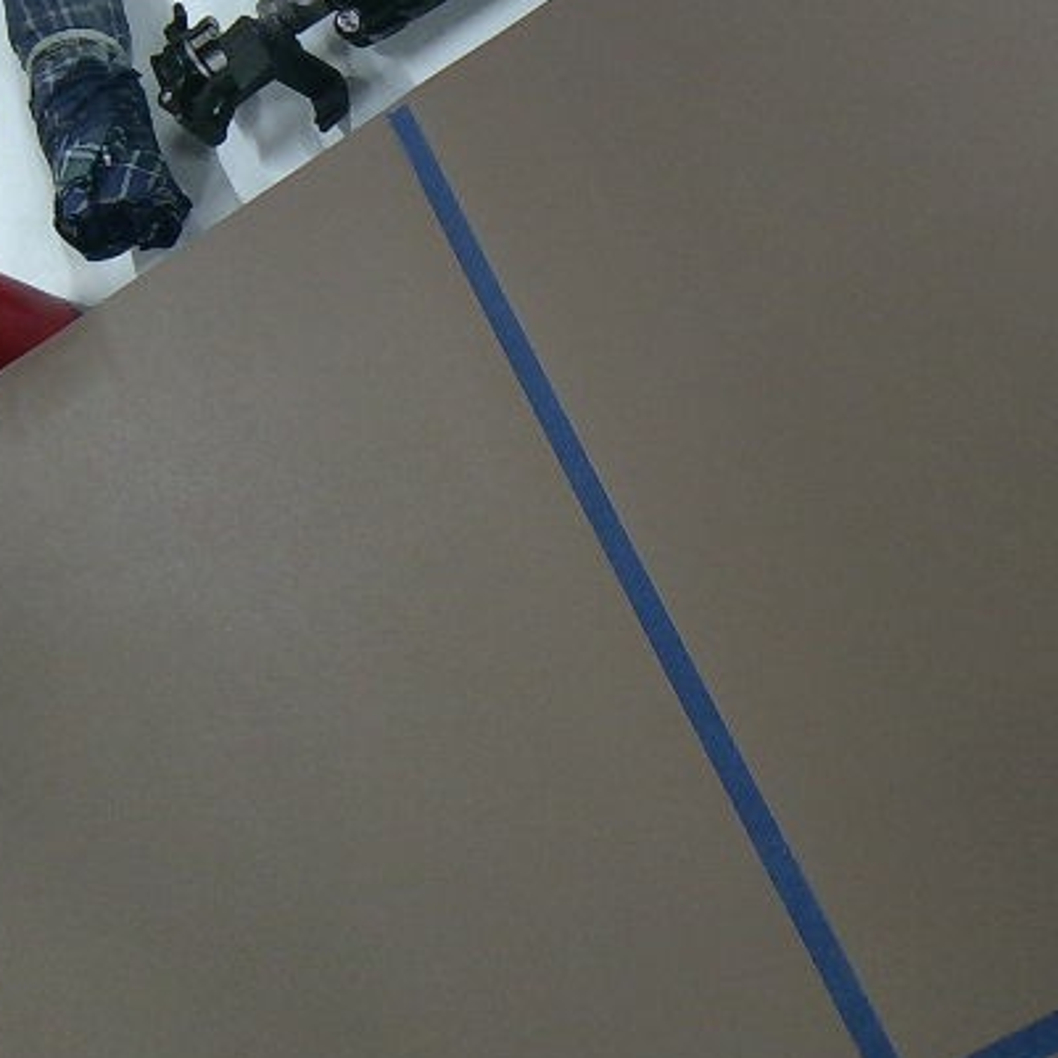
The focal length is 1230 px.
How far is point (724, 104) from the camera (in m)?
0.453
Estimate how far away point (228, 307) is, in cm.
49.7
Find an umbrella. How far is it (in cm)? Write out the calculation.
Position in the image: (117, 196)
Endpoints: (27, 68), (130, 43)
Size in pixels = sqrt((130 - 27)^2 + (68 - 43)^2) = 106 px
True size ≈ 5.0 cm
Distance from the camera = focal length * true size / size in pixels = 1230 * 5.0 / 106 = 58.0 cm
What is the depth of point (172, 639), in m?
0.476
